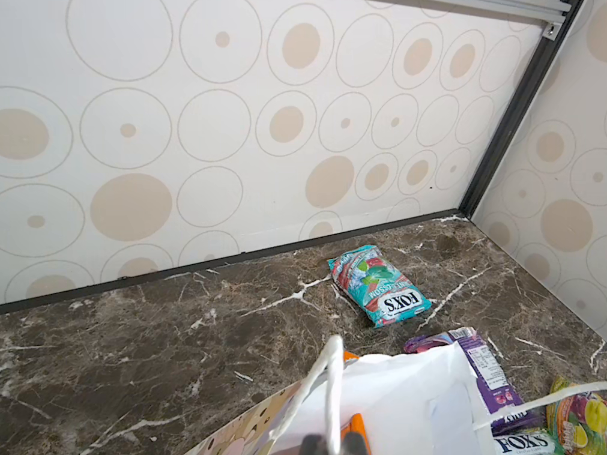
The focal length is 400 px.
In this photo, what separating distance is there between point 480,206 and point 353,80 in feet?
1.76

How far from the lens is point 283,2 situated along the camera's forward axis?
50.9cm

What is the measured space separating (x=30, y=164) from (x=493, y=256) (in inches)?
31.91

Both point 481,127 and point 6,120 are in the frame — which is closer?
point 6,120

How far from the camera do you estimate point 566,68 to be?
76.2 centimetres

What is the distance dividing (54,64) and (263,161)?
0.29 metres

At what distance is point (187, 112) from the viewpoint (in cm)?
54.1

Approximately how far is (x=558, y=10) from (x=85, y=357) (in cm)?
93.0

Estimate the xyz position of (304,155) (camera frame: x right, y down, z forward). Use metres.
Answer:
(0.005, -0.114, 0.677)

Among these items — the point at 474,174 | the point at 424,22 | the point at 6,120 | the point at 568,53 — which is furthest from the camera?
the point at 474,174

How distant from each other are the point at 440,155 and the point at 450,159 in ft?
0.13

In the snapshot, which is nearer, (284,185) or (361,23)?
(361,23)

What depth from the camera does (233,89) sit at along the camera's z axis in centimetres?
55.1

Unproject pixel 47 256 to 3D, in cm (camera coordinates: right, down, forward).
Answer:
(-33.9, 3.5, 56.4)

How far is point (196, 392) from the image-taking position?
501 mm

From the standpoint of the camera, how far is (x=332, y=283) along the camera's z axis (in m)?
0.68

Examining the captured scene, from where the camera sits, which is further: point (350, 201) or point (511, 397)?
point (350, 201)

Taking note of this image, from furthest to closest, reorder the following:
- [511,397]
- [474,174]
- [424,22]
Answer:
1. [474,174]
2. [424,22]
3. [511,397]

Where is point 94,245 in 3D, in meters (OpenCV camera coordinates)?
(-0.290, 0.023, 0.589)

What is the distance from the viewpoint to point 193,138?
1.858ft

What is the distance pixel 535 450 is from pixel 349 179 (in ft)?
1.60

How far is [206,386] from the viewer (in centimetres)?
50.9

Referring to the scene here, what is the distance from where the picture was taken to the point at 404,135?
75.9 centimetres
